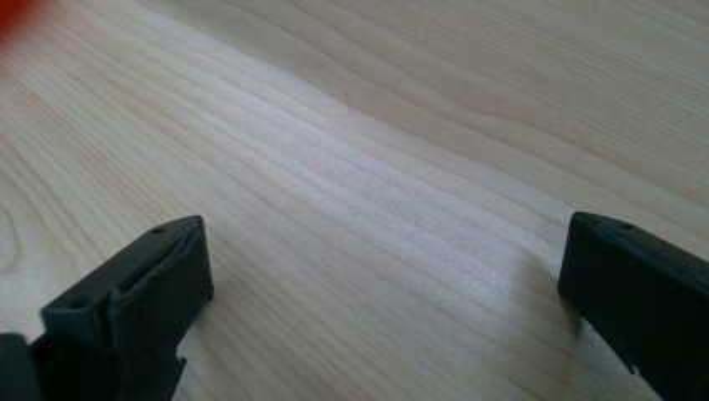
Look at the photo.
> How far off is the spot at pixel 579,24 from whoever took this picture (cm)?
around 14.3 cm
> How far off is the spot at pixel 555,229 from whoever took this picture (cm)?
around 10.5 cm
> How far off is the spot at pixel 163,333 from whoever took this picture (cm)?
around 6.5 cm
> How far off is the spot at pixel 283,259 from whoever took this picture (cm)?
around 10.0 cm
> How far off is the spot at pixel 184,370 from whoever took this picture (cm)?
around 8.7 cm
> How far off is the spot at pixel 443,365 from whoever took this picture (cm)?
around 8.9 cm
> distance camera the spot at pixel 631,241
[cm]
around 6.7 cm
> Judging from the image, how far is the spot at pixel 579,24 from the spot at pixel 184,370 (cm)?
around 18.0 cm
